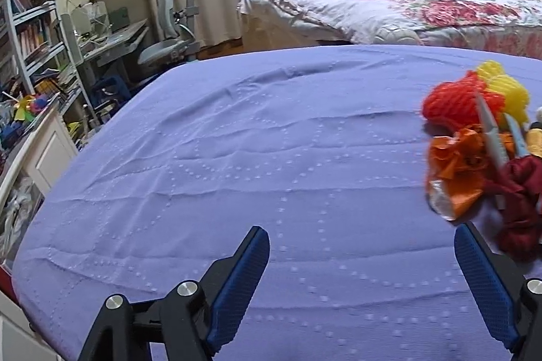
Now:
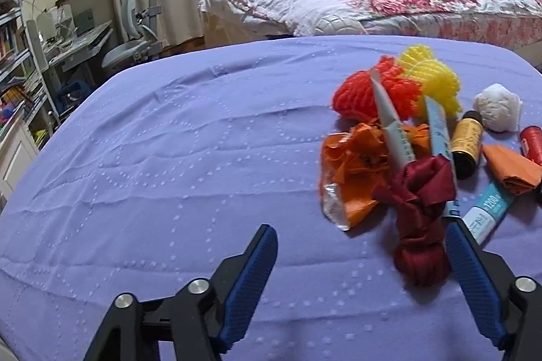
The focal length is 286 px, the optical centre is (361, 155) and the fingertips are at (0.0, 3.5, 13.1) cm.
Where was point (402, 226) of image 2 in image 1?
[509, 213]
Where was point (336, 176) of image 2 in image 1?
[445, 173]
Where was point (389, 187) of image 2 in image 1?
[493, 182]
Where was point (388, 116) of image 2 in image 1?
[489, 124]
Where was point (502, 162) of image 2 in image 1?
out of view
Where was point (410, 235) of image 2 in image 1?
[518, 219]
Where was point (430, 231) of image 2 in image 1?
[531, 216]
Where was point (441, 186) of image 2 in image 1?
[539, 180]
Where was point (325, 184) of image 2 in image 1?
[431, 181]
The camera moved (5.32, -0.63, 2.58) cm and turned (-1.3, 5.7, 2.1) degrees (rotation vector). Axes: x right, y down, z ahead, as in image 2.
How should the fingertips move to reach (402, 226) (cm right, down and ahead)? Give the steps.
Match in image 1: (509, 213)
Lens distortion: too large to triangulate
Depth ≈ 14.3 cm
Right of the camera = (x - centre x) * depth / focal length = (402 - 361) * 14.3 / 286 = 2.1 cm
Down from the camera = (y - centre y) * depth / focal length = (226 - 155) * 14.3 / 286 = 3.6 cm
From the fingertips = (right, down, depth) - fingertips = (2.1, 3.6, 14.3) - (0.0, 3.5, 13.1) = (2.1, 0.1, 1.2) cm
Between the fingers? maybe
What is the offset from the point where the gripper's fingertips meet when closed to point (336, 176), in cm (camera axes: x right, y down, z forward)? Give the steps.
Match in image 1: (445, 173)
Lens distortion: small
Without the rotation = (445, 173) rotated by (1.3, -5.7, -2.1) degrees = (415, 164)
Disparity in x = 415 - 336 = 79 px
Pixels from centre = 415 - 361 = 54 px
Depth = (focal length * move right - pixels from centre * move ahead) / disparity = (286 * 5.32 - 54 * 2.58) / 79 = (1521.52 - 139.32) / 79 = 1382.2 / 79 = 17.5 cm
Right of the camera = (x - centre x) * depth / focal length = (336 - 361) * 17.5 / 286 = -1.5 cm
Down from the camera = (y - centre y) * depth / focal length = (176 - 155) * 17.5 / 286 = 1.3 cm
From the fingertips = (right, down, depth) - fingertips = (-1.5, 1.3, 17.5) - (0.0, 3.5, 13.1) = (-1.5, -2.2, 4.4) cm
Between the fingers? no
